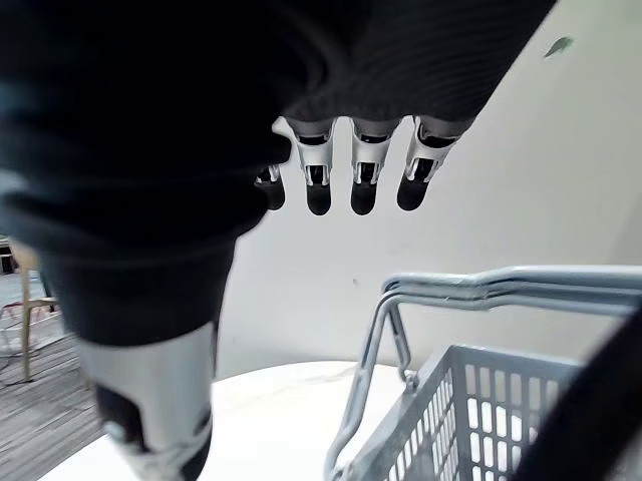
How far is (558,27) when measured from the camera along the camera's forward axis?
0.44 m

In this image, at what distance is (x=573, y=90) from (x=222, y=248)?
2.000 ft

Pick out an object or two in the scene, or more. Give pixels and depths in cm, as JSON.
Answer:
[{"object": "pale wall", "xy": [522, 150], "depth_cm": 47.8}]

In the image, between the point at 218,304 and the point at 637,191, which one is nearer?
the point at 218,304

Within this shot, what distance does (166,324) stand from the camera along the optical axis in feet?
0.20

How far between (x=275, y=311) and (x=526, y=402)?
1.501 feet

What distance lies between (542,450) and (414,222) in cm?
47.5

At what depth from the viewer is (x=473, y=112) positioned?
87mm

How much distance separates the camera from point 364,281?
595mm

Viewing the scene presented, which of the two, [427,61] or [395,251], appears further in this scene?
[395,251]

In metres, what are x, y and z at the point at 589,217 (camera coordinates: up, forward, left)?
(0.054, 0.470, -0.433)

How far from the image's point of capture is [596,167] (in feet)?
1.50

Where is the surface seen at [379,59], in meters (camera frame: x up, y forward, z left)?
(0.041, 0.064, -0.014)

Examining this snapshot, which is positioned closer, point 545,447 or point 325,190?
point 545,447

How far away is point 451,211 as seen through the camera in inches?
20.77

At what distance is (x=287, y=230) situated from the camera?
2.055ft

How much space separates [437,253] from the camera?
1.786 feet
